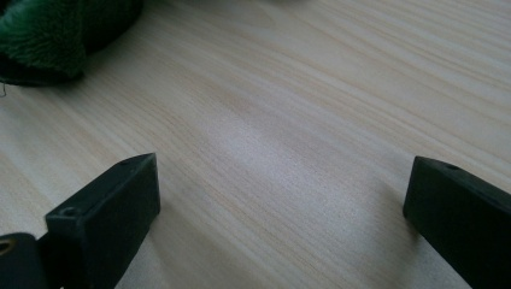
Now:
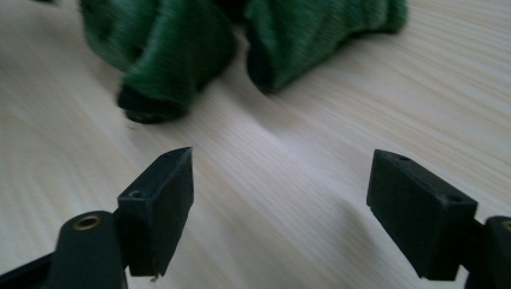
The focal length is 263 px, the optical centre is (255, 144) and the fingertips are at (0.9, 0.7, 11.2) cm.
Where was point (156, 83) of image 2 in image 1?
[30, 47]
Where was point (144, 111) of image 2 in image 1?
[12, 76]
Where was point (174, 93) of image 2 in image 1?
[58, 61]
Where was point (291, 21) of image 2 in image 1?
out of view
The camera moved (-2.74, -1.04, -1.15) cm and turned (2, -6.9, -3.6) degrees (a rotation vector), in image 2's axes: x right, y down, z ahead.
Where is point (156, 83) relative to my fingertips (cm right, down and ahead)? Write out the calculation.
Match in image 1: (30, 47)
Lens distortion: small
Without the rotation = (30, 47) rotated by (-2, 6.9, 3.6) degrees = (88, 53)
Shift in x = 88 - 156 = -68 px
Pixels from centre = 88 - 255 = -167 px
Depth = (focal length * move right - pixels from centre * move ahead) / shift = (263 * (-2.74) - (-167) * (-1.15)) / (-68) = (-720.62 - 192.05) / (-68) = -912.67 / (-68) = 13.4 cm
Right of the camera = (x - centre x) * depth / focal length = (156 - 255) * 13.4 / 263 = -5.0 cm
Down from the camera = (y - centre y) * depth / focal length = (83 - 144) * 13.4 / 263 = -3.1 cm
Offset = (right, down, depth) - fingertips = (-5.0, -3.1, 13.4) - (0.9, 0.7, 11.2) = (-5.9, -3.8, 2.2) cm
Would the fingertips close on that exact spot? no
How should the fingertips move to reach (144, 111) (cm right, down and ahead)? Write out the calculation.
Match in image 1: (12, 76)
Lens distortion: small
Without the rotation = (12, 76) rotated by (-2, 6.9, 3.6) degrees = (71, 79)
Shift in x = 71 - 144 = -73 px
Pixels from centre = 71 - 255 = -184 px
Depth = (focal length * move right - pixels from centre * move ahead) / shift = (263 * (-2.74) - (-184) * (-1.15)) / (-73) = (-720.62 - 211.6) / (-73) = -932.22 / (-73) = 12.8 cm
Right of the camera = (x - centre x) * depth / focal length = (144 - 255) * 12.8 / 263 = -5.4 cm
Down from the camera = (y - centre y) * depth / focal length = (111 - 144) * 12.8 / 263 = -1.6 cm
Offset = (right, down, depth) - fingertips = (-5.4, -1.6, 12.8) - (0.9, 0.7, 11.2) = (-6.3, -2.3, 1.6) cm
Would the fingertips close on that exact spot? no
